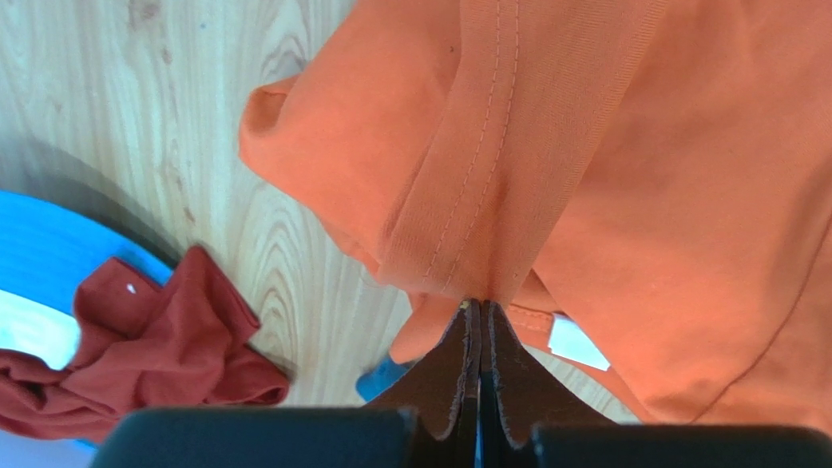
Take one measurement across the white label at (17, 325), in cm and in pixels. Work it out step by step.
Actual size ≈ 3.1 cm
Edges: (8, 349), (27, 299)
Apparent size = √((27 − 8)² + (349 − 299)²) = 53 px
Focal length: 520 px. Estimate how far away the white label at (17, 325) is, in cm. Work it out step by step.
Depth = focal length × actual size ÷ apparent size = 520 × 3.1 ÷ 53 = 30.4 cm
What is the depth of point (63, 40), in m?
0.27
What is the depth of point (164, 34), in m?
0.25
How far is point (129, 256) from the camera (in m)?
0.31
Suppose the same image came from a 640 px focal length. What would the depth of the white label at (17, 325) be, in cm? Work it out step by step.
Depth = focal length × actual size ÷ apparent size = 640 × 3.1 ÷ 53 = 37.4 cm
